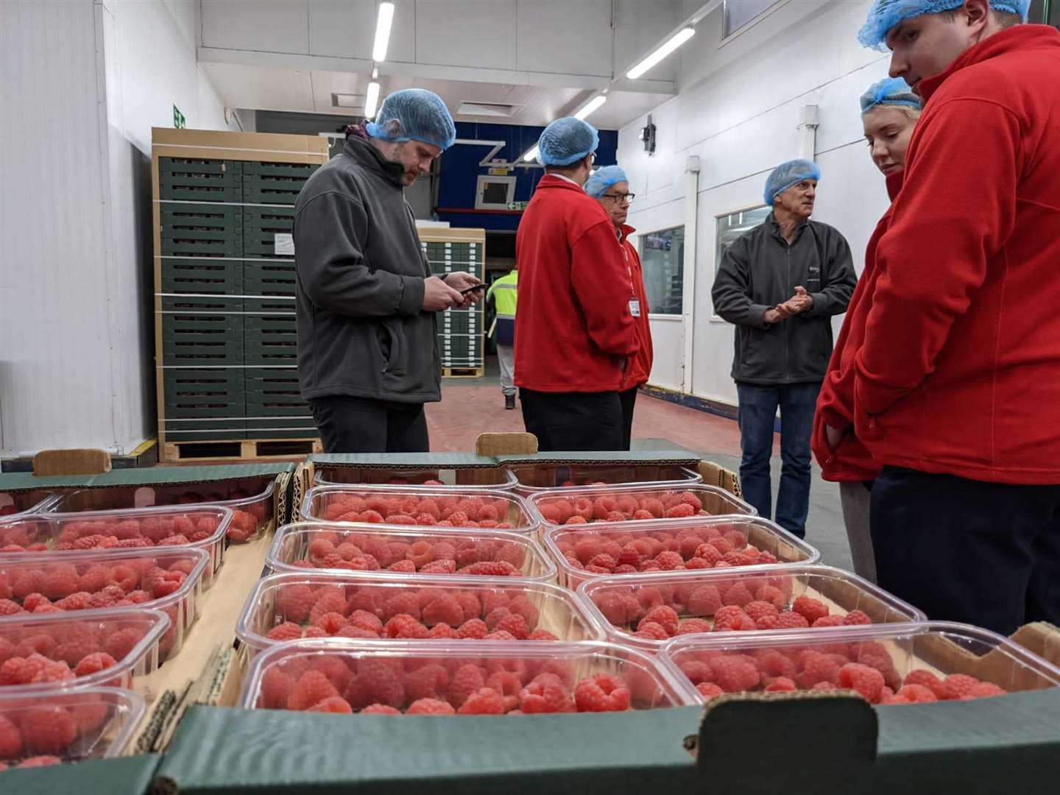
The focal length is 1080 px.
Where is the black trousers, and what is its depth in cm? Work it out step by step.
Pixel: (370, 425)
Edges: (313, 418), (426, 431)
Size in pixels = √((426 - 313)² + (431 - 418)²) = 114 px
True size ≈ 36.5 cm
Distance = focal length × true size / size in pixels = 1080 × 36.5 / 114 = 345.8 cm
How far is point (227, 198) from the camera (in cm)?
660.5
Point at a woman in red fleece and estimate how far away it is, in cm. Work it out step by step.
Pixel: (838, 378)
Edges: (854, 570), (888, 77)
Size in pixels = √((888 - 854)² + (570 - 77)²) = 494 px
True size ≈ 128.3 cm
Distance = focal length × true size / size in pixels = 1080 × 128.3 / 494 = 280.5 cm
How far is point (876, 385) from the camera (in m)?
2.50
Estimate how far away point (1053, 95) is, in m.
2.39
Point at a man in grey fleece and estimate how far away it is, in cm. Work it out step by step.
Pixel: (782, 332)
Edges: (778, 523), (790, 160)
Size in pixels = √((790 - 778)² + (523 - 160)²) = 363 px
True size ≈ 163.3 cm
Distance = focal length × true size / size in pixels = 1080 × 163.3 / 363 = 485.9 cm
